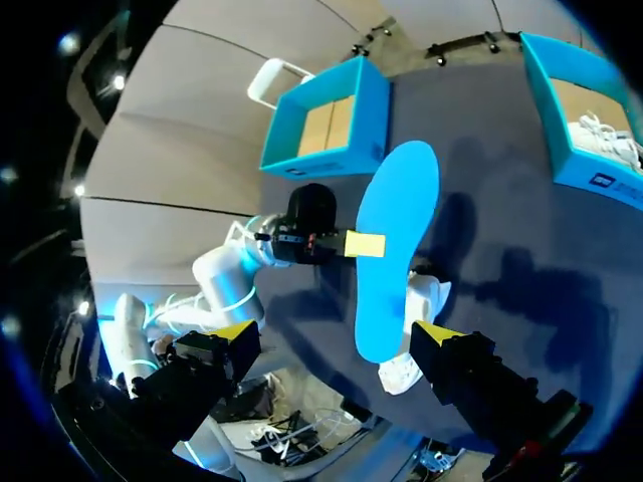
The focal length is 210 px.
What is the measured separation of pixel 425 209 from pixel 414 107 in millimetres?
421

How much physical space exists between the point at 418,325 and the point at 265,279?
79.0cm

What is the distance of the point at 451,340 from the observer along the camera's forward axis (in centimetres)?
7.7

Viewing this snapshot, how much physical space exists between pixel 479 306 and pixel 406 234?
0.929 feet

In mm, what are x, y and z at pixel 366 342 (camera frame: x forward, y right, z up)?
(231, 36, -114)

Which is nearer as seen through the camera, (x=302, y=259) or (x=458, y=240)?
(x=302, y=259)

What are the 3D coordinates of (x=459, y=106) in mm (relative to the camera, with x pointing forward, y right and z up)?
(352, 292, 330)

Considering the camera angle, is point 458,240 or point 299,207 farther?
point 458,240

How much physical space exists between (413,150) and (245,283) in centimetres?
34.3

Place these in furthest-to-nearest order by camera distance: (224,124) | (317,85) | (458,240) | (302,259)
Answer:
(224,124)
(317,85)
(458,240)
(302,259)

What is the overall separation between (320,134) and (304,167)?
19.2 centimetres

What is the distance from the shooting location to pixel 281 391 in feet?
6.642

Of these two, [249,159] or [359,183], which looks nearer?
[359,183]

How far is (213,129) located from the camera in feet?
4.475

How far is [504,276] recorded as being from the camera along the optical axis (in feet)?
0.992

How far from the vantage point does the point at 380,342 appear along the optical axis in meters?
0.218

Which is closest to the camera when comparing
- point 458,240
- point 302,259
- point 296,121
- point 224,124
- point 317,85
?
point 302,259

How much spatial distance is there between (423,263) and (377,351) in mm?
256

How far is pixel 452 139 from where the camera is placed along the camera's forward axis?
1.224 ft

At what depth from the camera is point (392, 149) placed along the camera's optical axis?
1.557 feet

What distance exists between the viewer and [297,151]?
0.716 m

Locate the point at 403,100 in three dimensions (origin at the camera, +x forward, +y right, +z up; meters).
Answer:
(0.450, 0.183, 0.395)

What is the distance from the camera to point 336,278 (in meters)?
0.575
